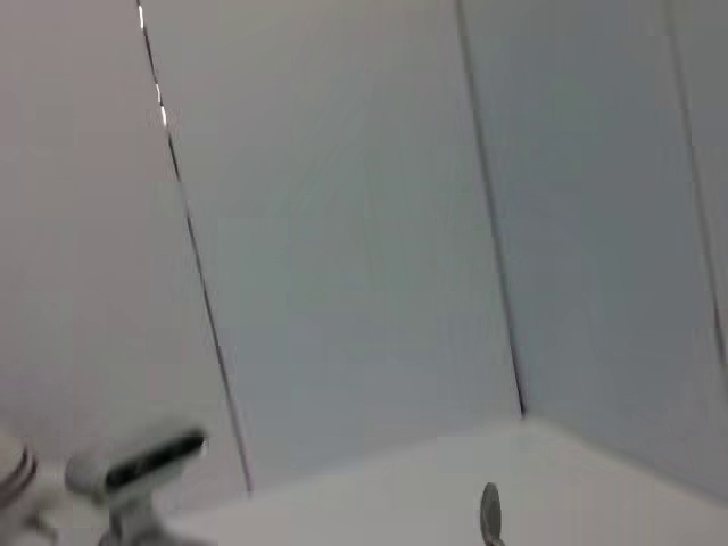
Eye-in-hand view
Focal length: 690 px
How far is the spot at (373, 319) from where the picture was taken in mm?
~928 millimetres

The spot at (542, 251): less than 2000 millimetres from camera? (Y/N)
Y

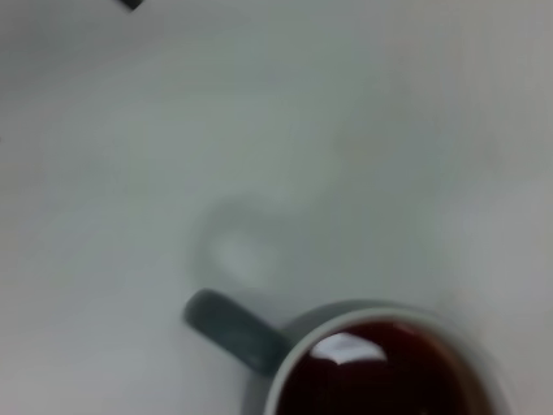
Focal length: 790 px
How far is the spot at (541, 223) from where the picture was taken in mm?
~341 millimetres

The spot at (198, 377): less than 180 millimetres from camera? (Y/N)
N

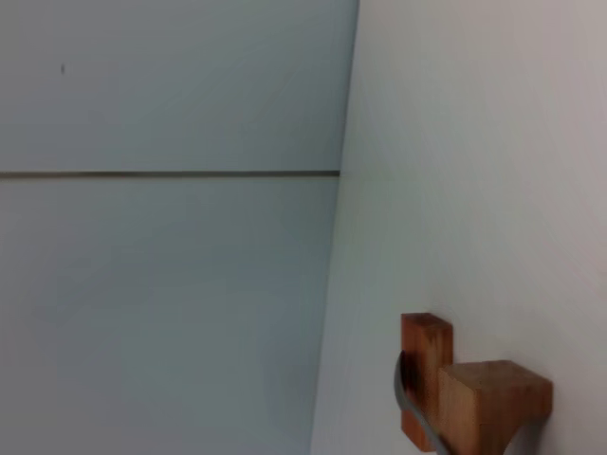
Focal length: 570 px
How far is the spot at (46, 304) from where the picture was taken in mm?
~494 millimetres

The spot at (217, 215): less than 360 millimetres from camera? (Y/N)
N

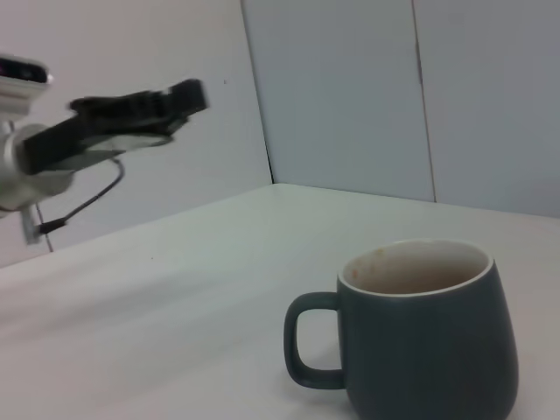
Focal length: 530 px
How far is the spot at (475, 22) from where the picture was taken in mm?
~565 millimetres

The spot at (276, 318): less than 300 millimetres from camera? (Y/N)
N

